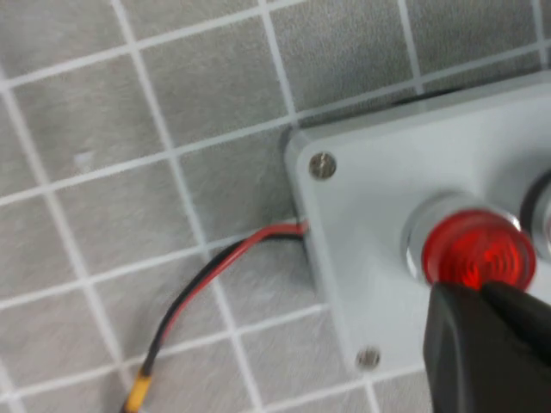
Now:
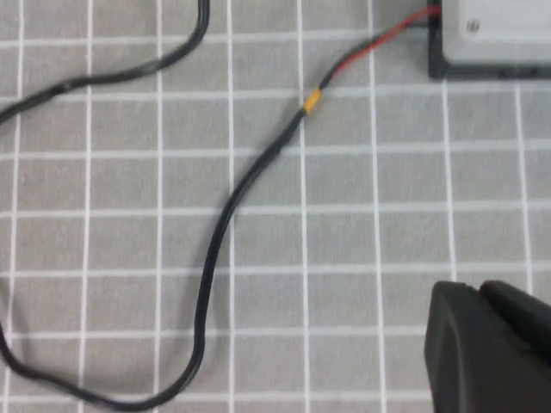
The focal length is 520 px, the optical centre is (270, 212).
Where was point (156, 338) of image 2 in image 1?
out of view
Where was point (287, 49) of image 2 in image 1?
[71, 307]
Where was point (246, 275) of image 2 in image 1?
out of view
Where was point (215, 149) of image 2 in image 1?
out of view
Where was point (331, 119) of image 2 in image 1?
[183, 390]
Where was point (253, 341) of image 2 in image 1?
out of view
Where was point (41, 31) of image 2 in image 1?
out of view
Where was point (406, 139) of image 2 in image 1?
[304, 389]
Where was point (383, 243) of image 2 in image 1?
out of view
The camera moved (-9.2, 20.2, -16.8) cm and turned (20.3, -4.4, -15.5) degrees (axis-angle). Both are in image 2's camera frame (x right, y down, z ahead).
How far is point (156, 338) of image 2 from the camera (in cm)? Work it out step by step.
In image 1: out of view, so can't triangulate
Depth by eye ≈ 34.2 cm
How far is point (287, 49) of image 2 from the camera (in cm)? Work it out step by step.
In image 1: (71, 307)
Lens distortion: small
With the camera's turn undone = (71, 307) rotated by (-20.3, 4.4, 15.5) degrees = (49, 450)
Disparity in y = 450 - 49 = 401 px
Pixels from centre = 450 - 212 = 238 px
Depth = (focal length * move down - pixels from centre * move ahead) / disparity = (520 * 20.2 - 238 * (-16.8)) / 401 = (10504 - (-3998.4)) / 401 = 14502.4 / 401 = 36.2 cm
